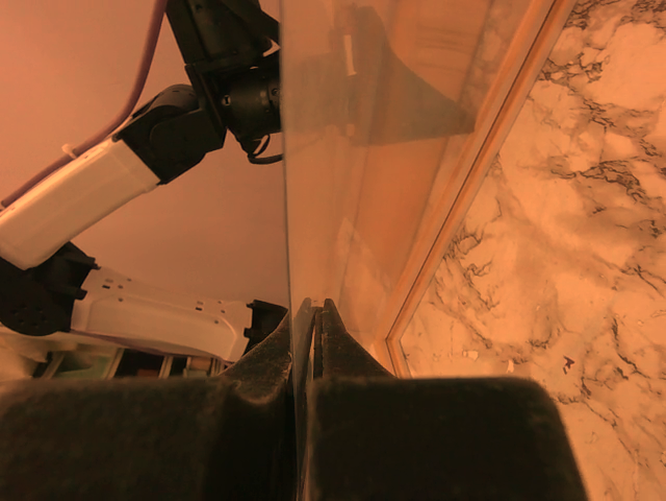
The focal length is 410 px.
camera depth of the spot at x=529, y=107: 0.288 m.
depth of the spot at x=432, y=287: 0.381 m.
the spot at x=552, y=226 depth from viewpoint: 0.250 m.
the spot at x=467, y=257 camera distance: 0.332 m.
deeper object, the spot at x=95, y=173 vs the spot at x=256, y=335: The spot at x=256, y=335.
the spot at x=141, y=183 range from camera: 0.382 m.
